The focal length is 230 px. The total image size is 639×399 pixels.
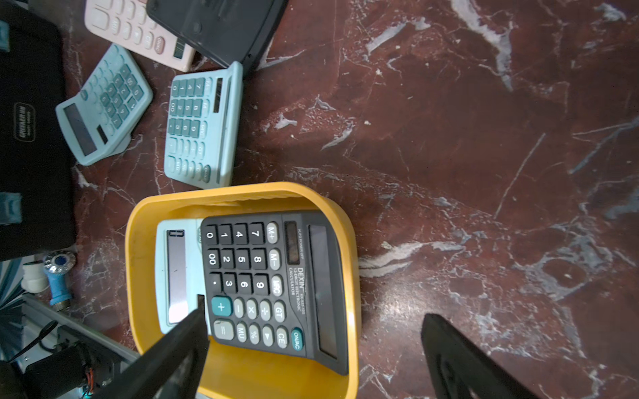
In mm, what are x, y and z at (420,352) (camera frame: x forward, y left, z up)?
(190, -83, -117)

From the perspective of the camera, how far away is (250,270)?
0.208 meters

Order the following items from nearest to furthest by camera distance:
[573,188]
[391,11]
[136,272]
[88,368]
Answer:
1. [573,188]
2. [391,11]
3. [136,272]
4. [88,368]

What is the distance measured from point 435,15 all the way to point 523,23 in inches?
2.25

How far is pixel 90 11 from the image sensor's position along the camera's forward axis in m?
0.258

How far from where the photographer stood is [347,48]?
0.205m

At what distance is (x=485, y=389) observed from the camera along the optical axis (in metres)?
0.064

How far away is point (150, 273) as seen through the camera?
248 mm

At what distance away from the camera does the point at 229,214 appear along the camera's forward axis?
0.756 feet

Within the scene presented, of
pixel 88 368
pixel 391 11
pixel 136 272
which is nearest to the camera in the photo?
pixel 391 11

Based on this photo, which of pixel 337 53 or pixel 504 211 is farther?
pixel 337 53

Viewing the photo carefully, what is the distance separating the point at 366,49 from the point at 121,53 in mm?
359

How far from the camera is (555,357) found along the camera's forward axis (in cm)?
15.9

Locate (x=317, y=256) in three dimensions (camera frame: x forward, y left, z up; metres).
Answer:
(0.184, 0.002, -0.043)

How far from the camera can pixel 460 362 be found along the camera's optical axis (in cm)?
7.5

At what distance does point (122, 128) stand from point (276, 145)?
248 mm

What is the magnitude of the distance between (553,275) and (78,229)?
0.657 meters

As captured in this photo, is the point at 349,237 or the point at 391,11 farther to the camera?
the point at 391,11

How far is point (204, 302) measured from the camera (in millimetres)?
244

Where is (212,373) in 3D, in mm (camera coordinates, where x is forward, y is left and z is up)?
(208, 98, -150)

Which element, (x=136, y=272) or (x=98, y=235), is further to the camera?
(x=98, y=235)

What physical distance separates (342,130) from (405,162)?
0.062 m

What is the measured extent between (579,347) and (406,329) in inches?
4.13
